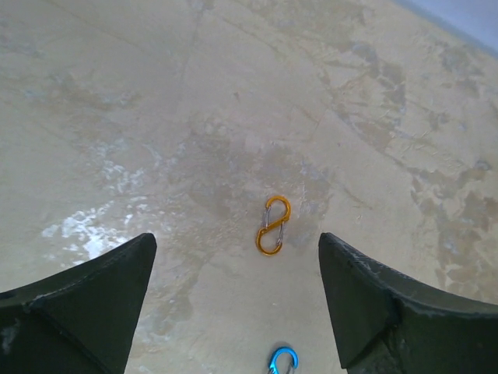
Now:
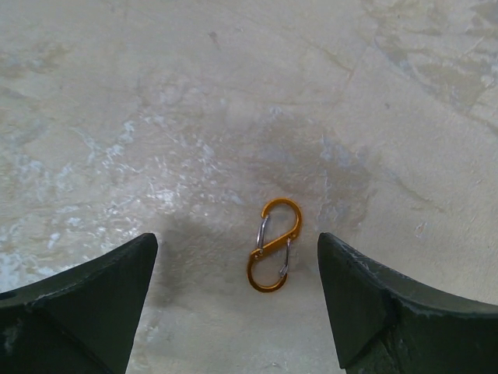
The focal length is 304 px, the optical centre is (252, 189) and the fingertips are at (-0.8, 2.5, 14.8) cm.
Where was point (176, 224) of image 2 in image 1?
[211, 210]
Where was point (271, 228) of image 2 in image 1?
[271, 215]
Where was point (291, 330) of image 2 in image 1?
[283, 281]
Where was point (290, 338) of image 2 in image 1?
[283, 286]
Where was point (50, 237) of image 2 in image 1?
[126, 216]
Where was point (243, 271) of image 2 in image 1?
[253, 242]
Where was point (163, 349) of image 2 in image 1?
[200, 295]
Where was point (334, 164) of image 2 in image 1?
[308, 177]
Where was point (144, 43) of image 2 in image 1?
[193, 95]
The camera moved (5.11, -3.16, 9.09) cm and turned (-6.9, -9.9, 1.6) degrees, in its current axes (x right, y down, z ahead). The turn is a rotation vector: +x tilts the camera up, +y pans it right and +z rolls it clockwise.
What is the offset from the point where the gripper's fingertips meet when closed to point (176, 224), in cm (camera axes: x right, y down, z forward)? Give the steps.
Same point in image 1: (211, 210)
Lens distortion: small
Without the rotation = (211, 210) rotated by (6.9, 9.9, -1.6) degrees = (264, 174)
Parallax in x = 264 - 176 = 88 px
Pixels from centre = 264 - 252 = 12 px
Depth = (focal length × move right - pixels from centre × move ahead) / parallax = (304 × 5.11 - 12 × 9.09) / 88 = (1553.44 - 109.08) / 88 = 1444.36 / 88 = 16.4 cm
Right of the camera = (x - centre x) × depth / focal length = (176 - 252) × 16.4 / 304 = -4.1 cm
Down from the camera = (y - centre y) × depth / focal length = (224 - 189) × 16.4 / 304 = 1.9 cm
Offset = (right, down, depth) - fingertips = (-4.1, 1.9, 16.4) - (-0.8, 2.5, 14.8) = (-3.3, -0.6, 1.6) cm
Between the fingers? no
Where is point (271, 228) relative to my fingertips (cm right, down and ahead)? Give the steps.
Same point in image 1: (271, 215)
Lens distortion: small
Without the rotation = (271, 215) rotated by (6.9, 9.9, -1.6) degrees = (325, 177)
Parallax in x = 325 - 271 = 54 px
Pixels from centre = 325 - 252 = 73 px
Depth = (focal length × move right - pixels from centre × move ahead) / parallax = (304 × 5.11 - 73 × 9.09) / 54 = (1553.44 - 663.57) / 54 = 889.87 / 54 = 16.5 cm
Right of the camera = (x - centre x) × depth / focal length = (271 - 252) × 16.5 / 304 = 1.0 cm
Down from the camera = (y - centre y) × depth / focal length = (228 - 189) × 16.5 / 304 = 2.1 cm
Offset = (right, down, depth) - fingertips = (1.0, 2.1, 16.5) - (-0.8, 2.5, 14.8) = (1.8, -0.4, 1.7) cm
Between the fingers? maybe
